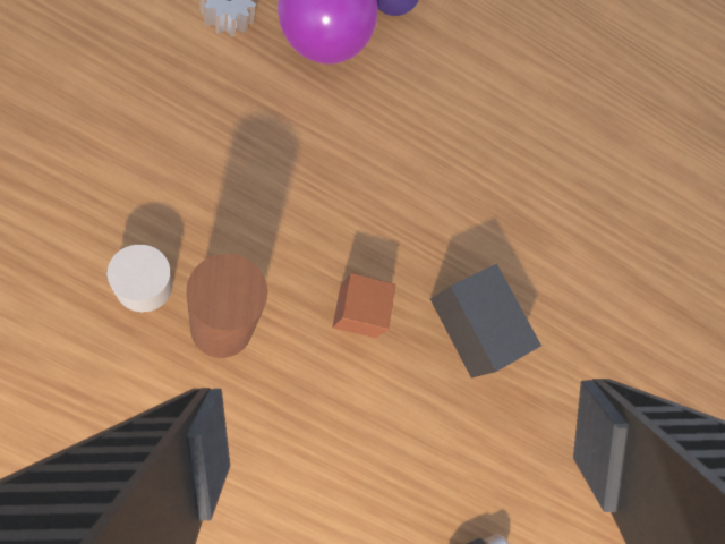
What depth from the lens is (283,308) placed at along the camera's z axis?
0.345 m

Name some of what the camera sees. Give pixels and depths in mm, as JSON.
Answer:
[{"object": "gear", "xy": [228, 15], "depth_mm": 376}, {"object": "cylinder", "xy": [224, 304], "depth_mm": 251}, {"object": "block", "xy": [364, 305], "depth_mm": 329}, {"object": "ball", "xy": [327, 27], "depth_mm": 352}]

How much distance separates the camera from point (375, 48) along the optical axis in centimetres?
42.0

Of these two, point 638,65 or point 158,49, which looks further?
point 638,65

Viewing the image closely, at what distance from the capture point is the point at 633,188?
1.465 ft

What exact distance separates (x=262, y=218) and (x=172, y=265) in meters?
0.062

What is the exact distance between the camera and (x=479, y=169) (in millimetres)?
413

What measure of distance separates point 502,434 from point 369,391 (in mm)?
91

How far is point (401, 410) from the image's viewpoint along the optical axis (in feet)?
1.134

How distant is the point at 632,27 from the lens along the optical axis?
50.1 cm

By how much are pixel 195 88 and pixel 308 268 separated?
14.2cm

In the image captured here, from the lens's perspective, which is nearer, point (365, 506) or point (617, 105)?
point (365, 506)

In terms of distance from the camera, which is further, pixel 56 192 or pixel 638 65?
pixel 638 65

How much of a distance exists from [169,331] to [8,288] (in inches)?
3.46

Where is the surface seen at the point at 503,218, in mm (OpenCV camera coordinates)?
(102, -39, 406)

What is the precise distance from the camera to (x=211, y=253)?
34.3 cm

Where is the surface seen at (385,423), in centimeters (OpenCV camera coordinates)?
(1.4, 9.2, 34.1)

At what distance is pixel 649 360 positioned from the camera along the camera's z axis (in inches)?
15.90
